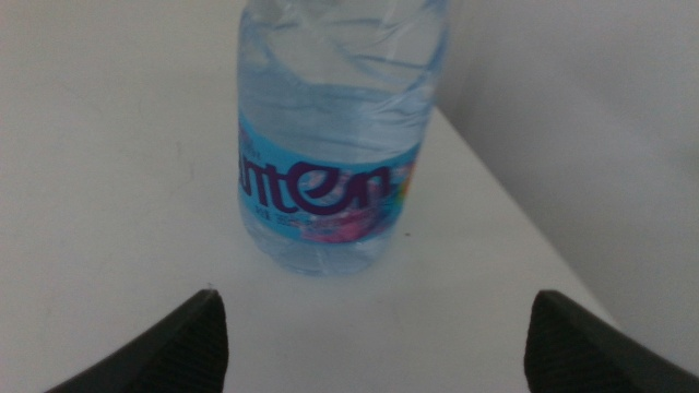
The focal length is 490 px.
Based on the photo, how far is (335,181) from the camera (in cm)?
14.3

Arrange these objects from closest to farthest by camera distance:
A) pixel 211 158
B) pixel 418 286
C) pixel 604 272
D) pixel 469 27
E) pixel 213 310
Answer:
pixel 213 310 → pixel 418 286 → pixel 211 158 → pixel 604 272 → pixel 469 27

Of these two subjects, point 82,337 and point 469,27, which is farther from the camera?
point 469,27

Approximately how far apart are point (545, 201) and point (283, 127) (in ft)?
1.032

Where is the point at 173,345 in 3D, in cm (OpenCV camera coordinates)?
(-3.1, 2.7, 8.8)

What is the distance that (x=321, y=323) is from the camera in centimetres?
18.0

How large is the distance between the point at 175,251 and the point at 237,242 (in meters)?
0.024

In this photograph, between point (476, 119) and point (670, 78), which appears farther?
point (476, 119)

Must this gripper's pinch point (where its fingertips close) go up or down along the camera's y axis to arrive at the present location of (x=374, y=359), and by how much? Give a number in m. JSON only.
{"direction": "down", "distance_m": 0.026}

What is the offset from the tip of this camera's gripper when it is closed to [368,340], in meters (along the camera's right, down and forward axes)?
(0.000, 0.021, 0.061)

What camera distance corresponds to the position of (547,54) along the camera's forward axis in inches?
15.51

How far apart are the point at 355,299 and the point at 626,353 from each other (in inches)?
4.54

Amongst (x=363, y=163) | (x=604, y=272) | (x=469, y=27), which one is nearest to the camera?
(x=363, y=163)

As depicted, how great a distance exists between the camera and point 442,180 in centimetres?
25.2

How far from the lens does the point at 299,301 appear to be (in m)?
0.185

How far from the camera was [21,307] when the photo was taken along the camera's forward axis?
16.4cm

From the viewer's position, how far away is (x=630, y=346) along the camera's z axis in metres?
0.088

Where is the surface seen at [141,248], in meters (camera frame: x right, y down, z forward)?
(-0.080, 0.020, 0.190)

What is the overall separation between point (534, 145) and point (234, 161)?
27.5 centimetres

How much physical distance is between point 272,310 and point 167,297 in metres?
0.037

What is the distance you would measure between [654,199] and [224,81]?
0.273m

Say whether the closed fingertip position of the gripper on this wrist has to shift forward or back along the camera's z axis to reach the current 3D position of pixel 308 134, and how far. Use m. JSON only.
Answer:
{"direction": "forward", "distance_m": 0.021}

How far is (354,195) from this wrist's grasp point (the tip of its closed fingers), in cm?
4.3

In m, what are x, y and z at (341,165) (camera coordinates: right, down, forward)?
(-0.002, -0.008, 0.139)

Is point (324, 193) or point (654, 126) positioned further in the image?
point (654, 126)

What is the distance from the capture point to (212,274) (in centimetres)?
18.7

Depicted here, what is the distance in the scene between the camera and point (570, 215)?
14.73 inches
